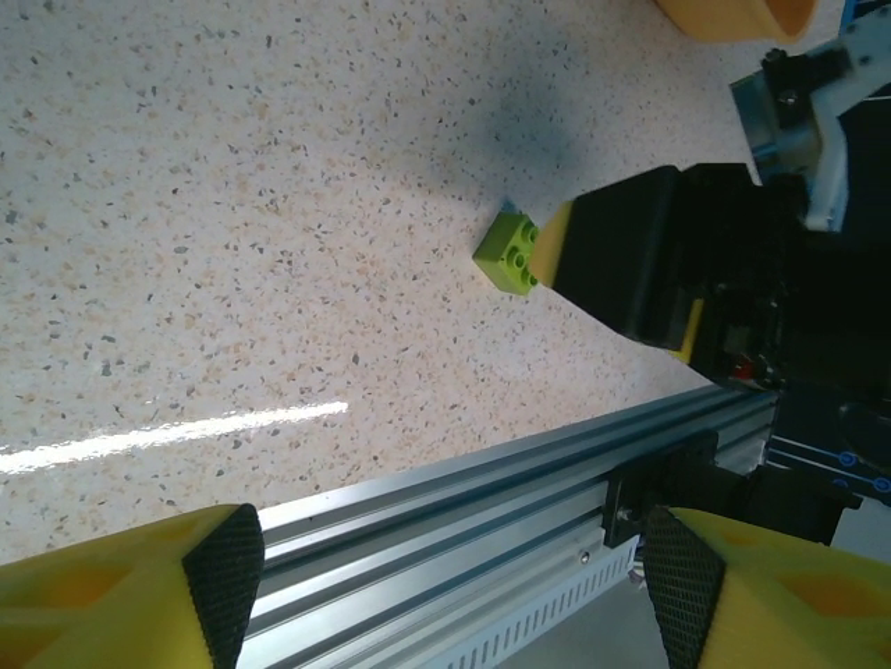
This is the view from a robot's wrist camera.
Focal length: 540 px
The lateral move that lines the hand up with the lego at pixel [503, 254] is 2.4 centimetres right.
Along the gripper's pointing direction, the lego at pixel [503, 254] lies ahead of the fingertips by 19.6 centimetres.
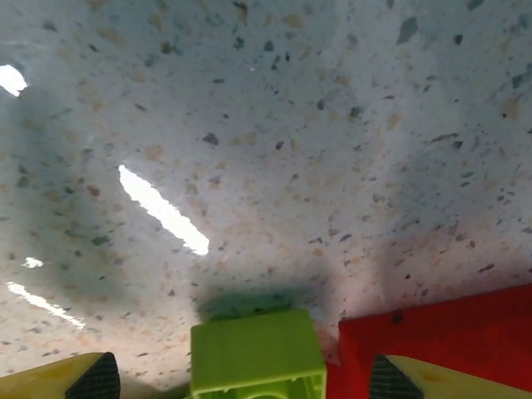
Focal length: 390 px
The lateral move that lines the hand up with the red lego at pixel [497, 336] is 6.8 centimetres right.
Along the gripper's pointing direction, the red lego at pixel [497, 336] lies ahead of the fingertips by 1.3 centimetres.
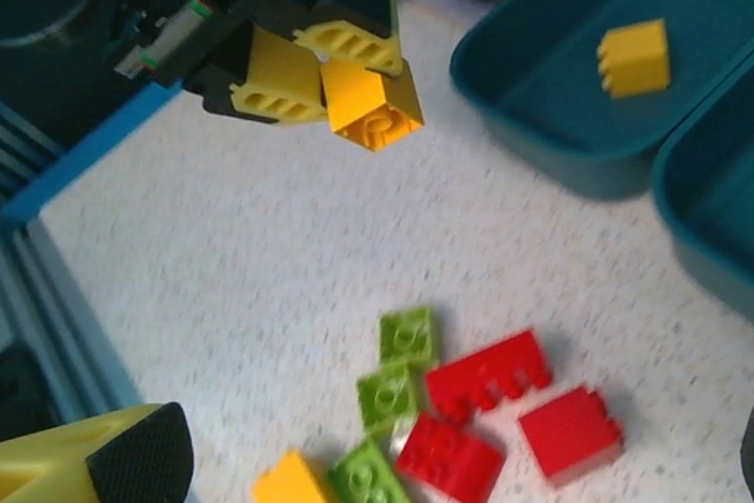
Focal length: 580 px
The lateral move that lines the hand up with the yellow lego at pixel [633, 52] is 11.4 centimetres right.
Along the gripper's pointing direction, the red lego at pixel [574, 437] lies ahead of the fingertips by 12.6 centimetres.
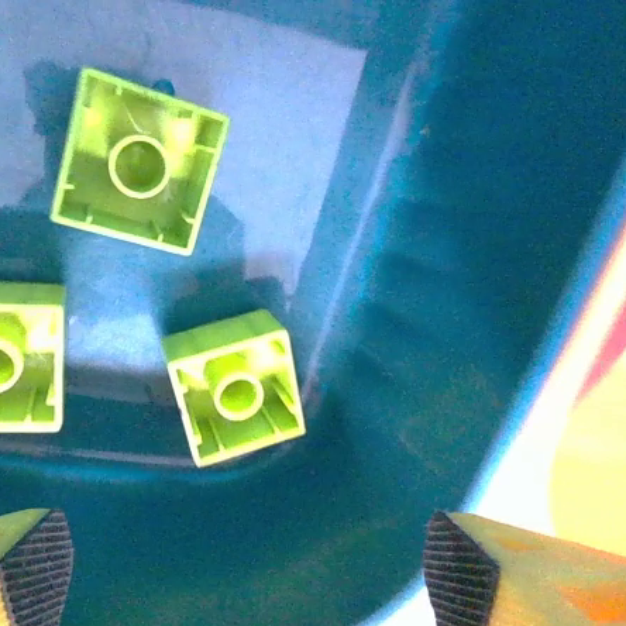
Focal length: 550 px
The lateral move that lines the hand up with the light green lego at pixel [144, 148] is 2.3 centimetres left.
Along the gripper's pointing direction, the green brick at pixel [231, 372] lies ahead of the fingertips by 5.6 centimetres.
